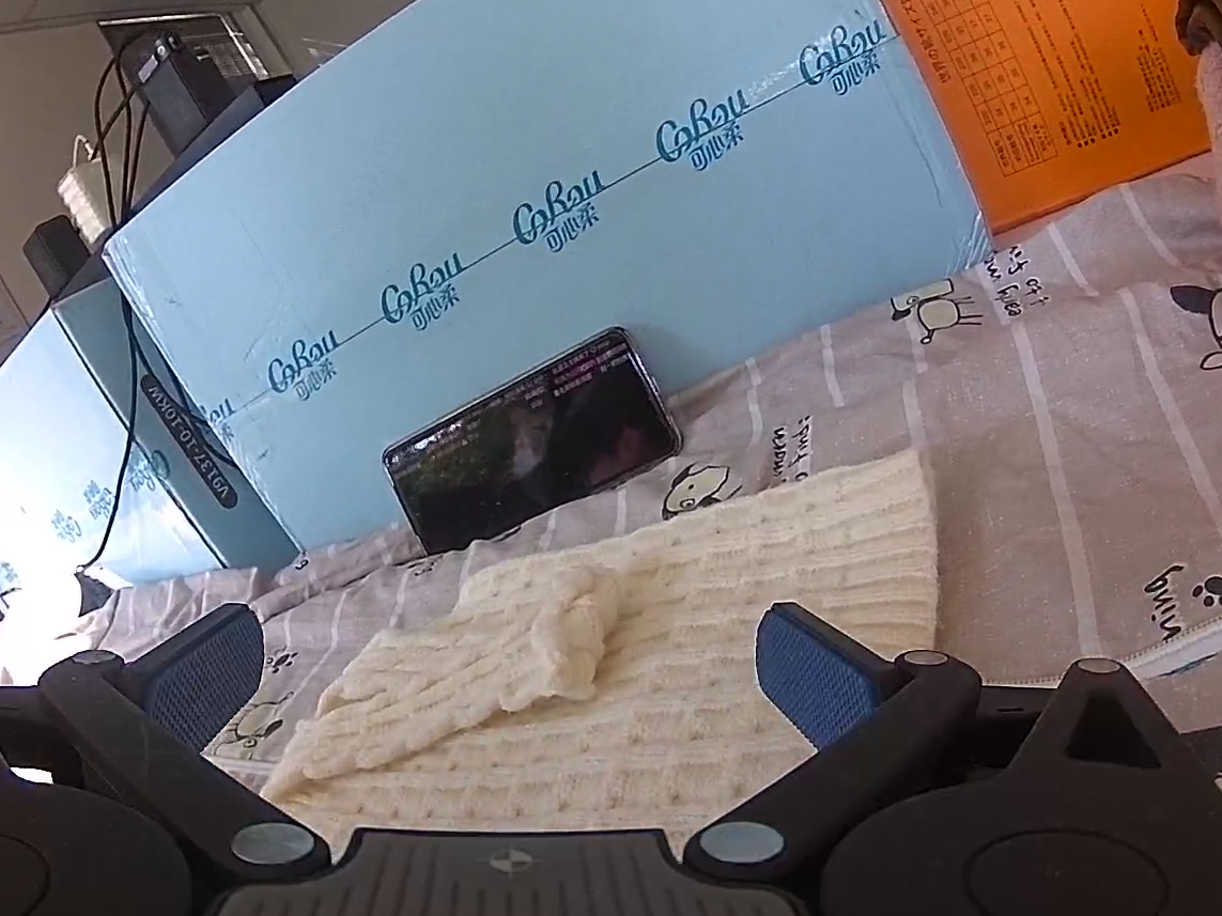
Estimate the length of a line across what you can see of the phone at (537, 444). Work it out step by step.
Real size ≈ 16.1 cm
Edges: (403, 512), (656, 386)
Size in pixels = √((656 − 403)² + (512 − 386)²) = 283 px
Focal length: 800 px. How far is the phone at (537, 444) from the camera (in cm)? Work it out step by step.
Distance from the camera = focal length × real size / size in pixels = 800 × 16.1 / 283 = 45.5 cm
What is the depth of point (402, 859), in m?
0.055
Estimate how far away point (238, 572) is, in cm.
53.9
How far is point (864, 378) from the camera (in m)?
0.342
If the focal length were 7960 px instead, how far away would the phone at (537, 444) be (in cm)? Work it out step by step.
Distance from the camera = focal length × real size / size in pixels = 7960 × 16.1 / 283 = 452.8 cm
